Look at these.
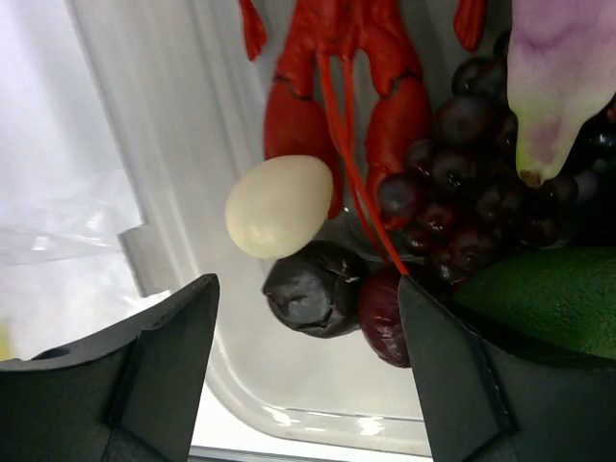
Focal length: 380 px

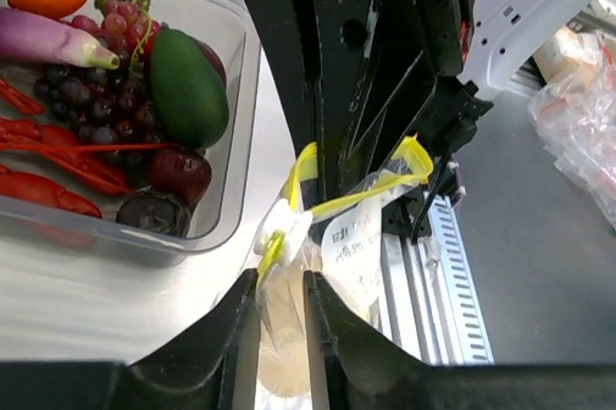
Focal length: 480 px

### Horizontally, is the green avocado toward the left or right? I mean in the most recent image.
Left

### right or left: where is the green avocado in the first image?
Right

